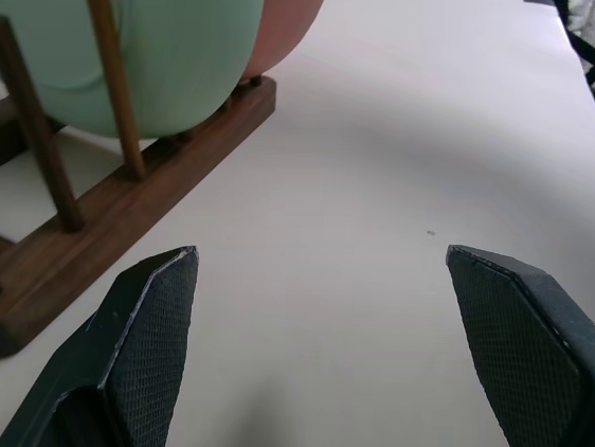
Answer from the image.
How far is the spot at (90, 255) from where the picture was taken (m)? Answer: 0.164 m
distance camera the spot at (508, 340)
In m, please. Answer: 0.077 m
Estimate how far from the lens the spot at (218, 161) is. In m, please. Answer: 0.237 m
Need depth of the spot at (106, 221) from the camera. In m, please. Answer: 0.170 m
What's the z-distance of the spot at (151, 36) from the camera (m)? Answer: 0.143 m
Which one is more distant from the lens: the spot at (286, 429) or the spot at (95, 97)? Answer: the spot at (95, 97)
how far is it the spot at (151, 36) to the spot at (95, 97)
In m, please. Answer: 0.044 m
